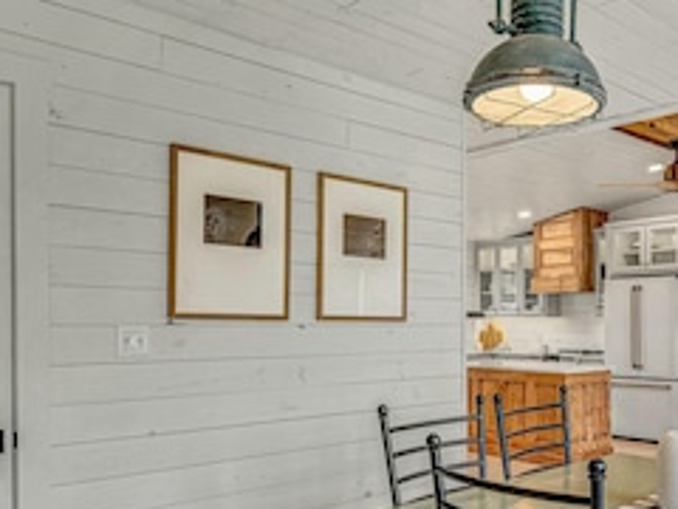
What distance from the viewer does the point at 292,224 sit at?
10.9 feet

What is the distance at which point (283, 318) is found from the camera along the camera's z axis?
3.27 metres

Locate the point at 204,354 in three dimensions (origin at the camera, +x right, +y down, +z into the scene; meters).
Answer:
(-0.46, 0.37, 3.08)

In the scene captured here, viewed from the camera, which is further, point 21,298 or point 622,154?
point 622,154

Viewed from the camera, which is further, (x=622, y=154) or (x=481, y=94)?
(x=622, y=154)

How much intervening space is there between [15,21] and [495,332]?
20.4 feet

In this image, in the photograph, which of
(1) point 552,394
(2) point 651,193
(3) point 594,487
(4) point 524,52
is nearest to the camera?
(3) point 594,487

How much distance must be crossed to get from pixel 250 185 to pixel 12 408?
3.65 feet

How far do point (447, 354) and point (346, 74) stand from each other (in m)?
1.34

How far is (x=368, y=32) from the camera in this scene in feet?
10.2

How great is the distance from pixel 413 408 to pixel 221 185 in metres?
1.31

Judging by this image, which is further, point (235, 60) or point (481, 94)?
point (235, 60)

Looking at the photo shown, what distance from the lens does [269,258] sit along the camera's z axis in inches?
128

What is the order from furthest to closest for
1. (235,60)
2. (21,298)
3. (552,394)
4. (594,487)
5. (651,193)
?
(651,193), (552,394), (235,60), (21,298), (594,487)

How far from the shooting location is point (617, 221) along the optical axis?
8.03 meters

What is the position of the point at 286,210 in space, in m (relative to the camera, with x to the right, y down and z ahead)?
(-0.18, -0.16, 3.30)

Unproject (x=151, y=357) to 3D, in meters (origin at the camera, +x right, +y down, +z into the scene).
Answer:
(-0.61, 0.37, 2.96)

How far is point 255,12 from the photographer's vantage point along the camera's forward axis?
3010mm

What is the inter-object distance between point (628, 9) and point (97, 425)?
226cm

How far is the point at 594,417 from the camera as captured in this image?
6568mm

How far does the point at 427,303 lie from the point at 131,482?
1517mm

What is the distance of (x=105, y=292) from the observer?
289 centimetres

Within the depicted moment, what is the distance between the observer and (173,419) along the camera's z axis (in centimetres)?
299
